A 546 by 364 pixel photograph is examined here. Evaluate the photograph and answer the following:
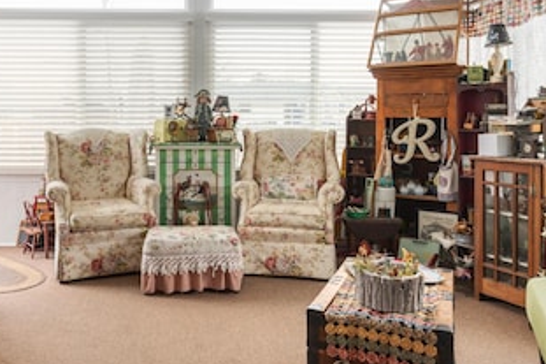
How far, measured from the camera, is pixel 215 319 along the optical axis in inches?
129

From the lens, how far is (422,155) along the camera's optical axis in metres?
4.38

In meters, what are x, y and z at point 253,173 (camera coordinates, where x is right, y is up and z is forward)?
(-0.19, 0.09, 4.60)

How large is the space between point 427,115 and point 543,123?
95cm

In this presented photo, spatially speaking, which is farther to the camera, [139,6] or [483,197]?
[139,6]

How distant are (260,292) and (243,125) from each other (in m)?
1.88

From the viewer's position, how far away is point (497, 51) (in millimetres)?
3970

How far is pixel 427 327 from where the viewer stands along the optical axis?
184 cm

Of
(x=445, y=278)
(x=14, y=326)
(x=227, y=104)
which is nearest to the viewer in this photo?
(x=445, y=278)

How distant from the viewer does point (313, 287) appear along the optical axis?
401 centimetres

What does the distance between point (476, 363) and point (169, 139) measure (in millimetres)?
2700

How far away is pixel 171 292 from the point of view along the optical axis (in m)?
3.67

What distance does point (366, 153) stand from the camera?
15.7ft

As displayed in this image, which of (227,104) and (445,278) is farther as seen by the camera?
(227,104)

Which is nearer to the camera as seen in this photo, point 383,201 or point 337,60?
point 383,201

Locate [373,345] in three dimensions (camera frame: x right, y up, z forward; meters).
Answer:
(0.31, -0.53, 1.88)

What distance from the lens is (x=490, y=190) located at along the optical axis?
3746 millimetres

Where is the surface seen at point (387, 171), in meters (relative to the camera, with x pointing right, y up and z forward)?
(0.88, 0.11, 4.38)

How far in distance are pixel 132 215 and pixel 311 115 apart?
2109mm

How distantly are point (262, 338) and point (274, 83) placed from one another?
2771mm

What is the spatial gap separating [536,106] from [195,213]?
2.57 m

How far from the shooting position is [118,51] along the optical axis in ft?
15.8

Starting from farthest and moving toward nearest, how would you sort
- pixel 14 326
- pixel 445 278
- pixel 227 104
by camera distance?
pixel 227 104 → pixel 14 326 → pixel 445 278
